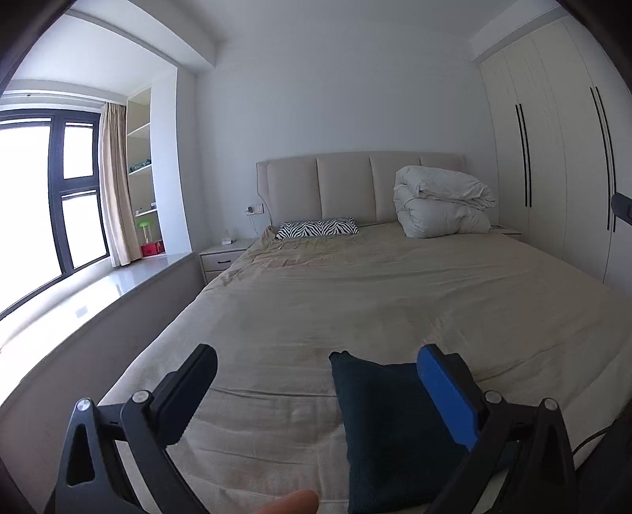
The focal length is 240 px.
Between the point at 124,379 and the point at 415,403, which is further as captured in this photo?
the point at 124,379

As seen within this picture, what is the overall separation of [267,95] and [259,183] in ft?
2.842

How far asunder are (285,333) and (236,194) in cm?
185.3

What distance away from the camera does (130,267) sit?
1674 mm

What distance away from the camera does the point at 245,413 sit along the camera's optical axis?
0.362 meters

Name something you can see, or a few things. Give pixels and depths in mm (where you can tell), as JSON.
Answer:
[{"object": "white wardrobe", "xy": [553, 166]}, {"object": "folded dark teal garment", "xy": [387, 415], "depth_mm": 308}, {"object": "curtain", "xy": [115, 186]}, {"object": "folded white duvet", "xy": [441, 205], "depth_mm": 1294}, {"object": "zebra-print pillow", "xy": [318, 228], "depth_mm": 1739}, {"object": "padded headboard", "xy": [356, 186], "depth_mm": 1867}]

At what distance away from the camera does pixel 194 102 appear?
5.653 feet

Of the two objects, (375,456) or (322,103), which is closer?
(375,456)

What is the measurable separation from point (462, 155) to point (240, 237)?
232.4cm

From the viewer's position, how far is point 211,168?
2.002 meters

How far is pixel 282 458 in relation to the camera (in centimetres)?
27.5

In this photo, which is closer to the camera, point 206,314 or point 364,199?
point 206,314

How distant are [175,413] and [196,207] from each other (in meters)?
2.266

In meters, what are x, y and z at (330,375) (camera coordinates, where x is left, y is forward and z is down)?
(-0.025, 0.443, 0.202)

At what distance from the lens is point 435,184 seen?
127.3cm

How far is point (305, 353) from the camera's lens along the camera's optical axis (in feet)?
1.711

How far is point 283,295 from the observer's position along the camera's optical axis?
82.9 cm

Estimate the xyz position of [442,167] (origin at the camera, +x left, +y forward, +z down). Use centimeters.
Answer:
(-112.8, 181.4, -95.0)
